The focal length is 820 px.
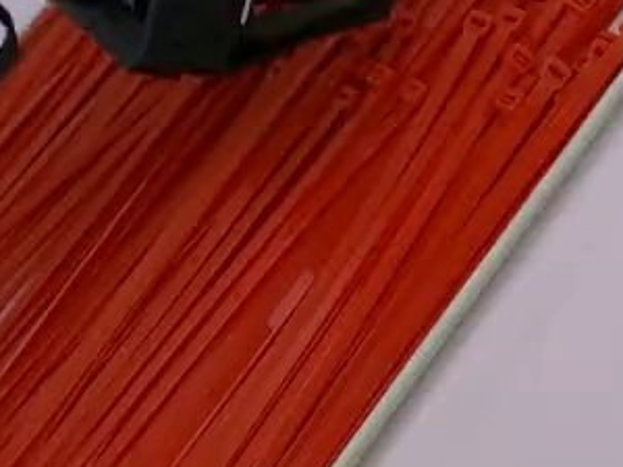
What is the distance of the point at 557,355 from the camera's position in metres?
0.241

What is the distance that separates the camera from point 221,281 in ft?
0.975

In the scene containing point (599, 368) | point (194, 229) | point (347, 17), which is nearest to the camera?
point (599, 368)

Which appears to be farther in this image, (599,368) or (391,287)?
(391,287)

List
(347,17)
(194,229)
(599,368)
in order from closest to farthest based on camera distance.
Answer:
(599,368) < (347,17) < (194,229)

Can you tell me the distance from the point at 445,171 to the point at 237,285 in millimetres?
82

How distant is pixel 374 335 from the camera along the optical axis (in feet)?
0.857

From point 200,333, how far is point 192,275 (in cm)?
2.4

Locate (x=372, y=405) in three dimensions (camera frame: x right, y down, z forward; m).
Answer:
(0.019, 0.054, 0.252)

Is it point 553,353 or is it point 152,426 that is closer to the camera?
point 553,353

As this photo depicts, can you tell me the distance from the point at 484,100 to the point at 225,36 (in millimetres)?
95

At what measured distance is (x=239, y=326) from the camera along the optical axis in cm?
28.5

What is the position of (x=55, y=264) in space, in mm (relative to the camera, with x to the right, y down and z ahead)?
(-97, 13, 335)

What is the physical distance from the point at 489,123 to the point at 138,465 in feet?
0.543

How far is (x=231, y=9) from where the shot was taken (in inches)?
9.12

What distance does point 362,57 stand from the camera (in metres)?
0.316

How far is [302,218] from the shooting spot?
29.4 centimetres

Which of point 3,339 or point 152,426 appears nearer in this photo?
point 152,426

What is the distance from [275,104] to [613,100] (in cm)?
12.7

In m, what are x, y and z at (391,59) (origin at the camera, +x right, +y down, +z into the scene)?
(0.030, -0.064, 0.310)

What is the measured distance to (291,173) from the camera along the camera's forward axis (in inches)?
12.02

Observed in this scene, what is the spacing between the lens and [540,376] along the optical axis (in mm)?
240

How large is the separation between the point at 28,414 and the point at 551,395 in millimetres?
190
